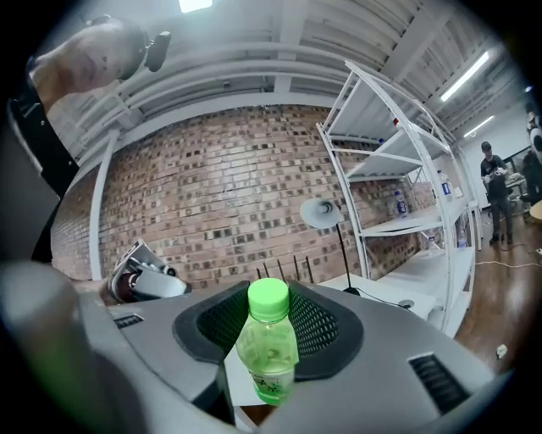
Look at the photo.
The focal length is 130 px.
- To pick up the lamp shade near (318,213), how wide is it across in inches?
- 6.4 in
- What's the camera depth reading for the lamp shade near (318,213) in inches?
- 21.0 in
